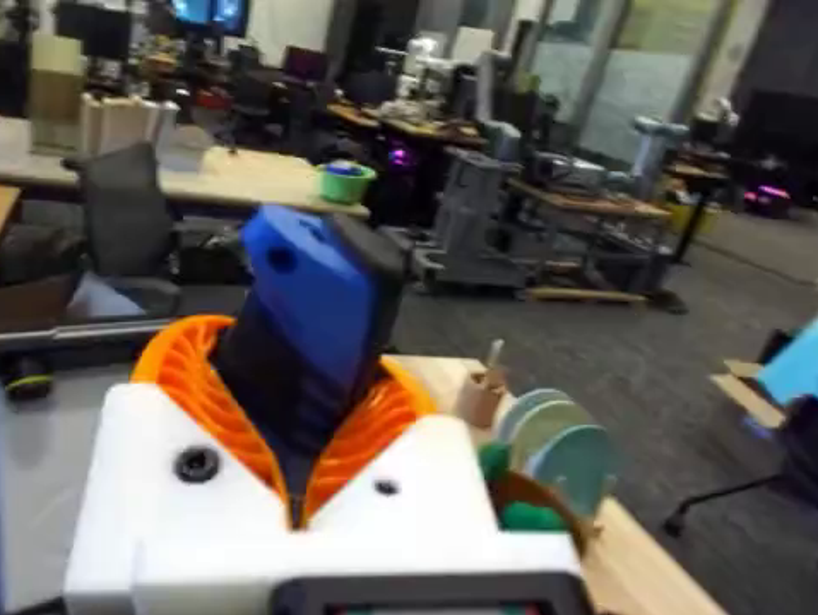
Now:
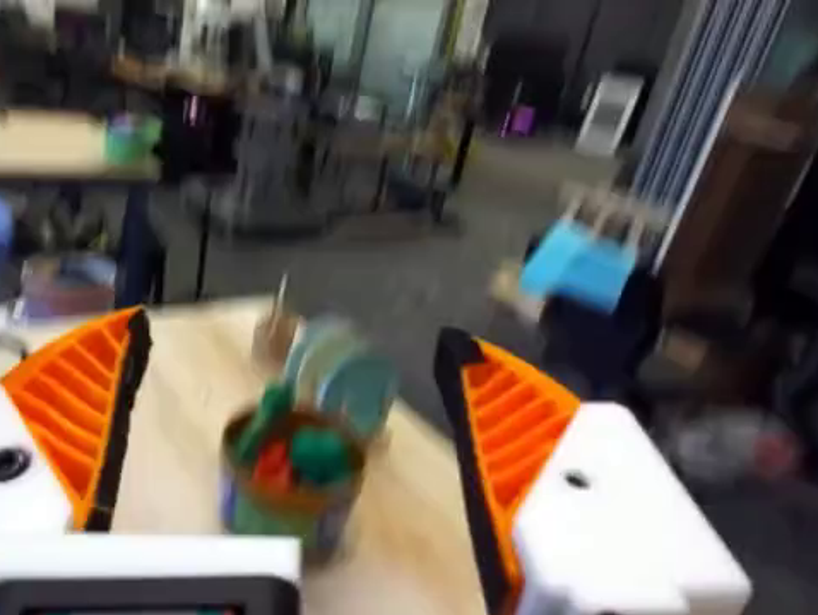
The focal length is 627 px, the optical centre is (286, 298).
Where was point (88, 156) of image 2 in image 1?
[304, 194]
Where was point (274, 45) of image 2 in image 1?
[496, 90]
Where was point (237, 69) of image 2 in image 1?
[453, 115]
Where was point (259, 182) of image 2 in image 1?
[459, 231]
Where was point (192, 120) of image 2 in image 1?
[398, 166]
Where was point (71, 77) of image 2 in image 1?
[291, 117]
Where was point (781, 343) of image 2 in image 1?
out of view
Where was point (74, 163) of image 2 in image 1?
[291, 200]
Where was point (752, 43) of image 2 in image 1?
out of view
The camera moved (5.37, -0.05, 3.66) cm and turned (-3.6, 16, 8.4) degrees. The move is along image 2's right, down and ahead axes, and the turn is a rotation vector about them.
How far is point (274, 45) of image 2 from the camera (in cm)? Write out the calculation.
In image 1: (496, 90)
Lens distortion: small
Corrected for the turn = (496, 90) rotated by (3.6, -16, -8.4) degrees = (283, 40)
Disparity in x = 283 - 274 = 9 px, too small to triangulate
Depth by eye: about 454.1 cm
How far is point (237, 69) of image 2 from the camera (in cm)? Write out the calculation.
In image 1: (453, 115)
Lens distortion: small
Corrected for the turn = (453, 115) rotated by (3.6, -16, -8.4) degrees = (245, 67)
Disparity in x = 245 - 237 = 8 px, too small to triangulate
Depth by eye: about 493.9 cm
